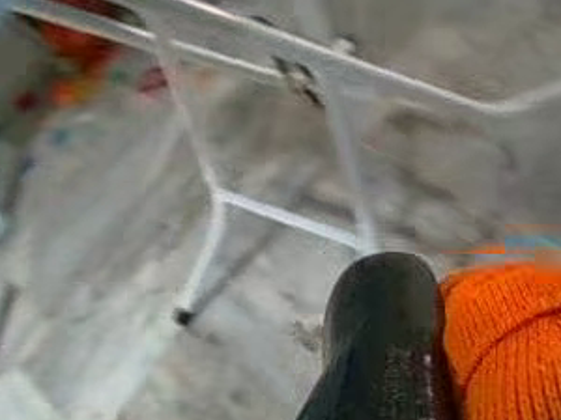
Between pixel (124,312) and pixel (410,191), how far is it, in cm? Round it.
55 cm.
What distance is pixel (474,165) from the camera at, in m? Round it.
1.06 m.
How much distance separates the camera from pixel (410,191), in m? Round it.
1.11 m.
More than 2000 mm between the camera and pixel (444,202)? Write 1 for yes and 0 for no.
0
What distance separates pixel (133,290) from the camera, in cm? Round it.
136 cm.
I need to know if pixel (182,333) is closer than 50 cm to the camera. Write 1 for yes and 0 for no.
0
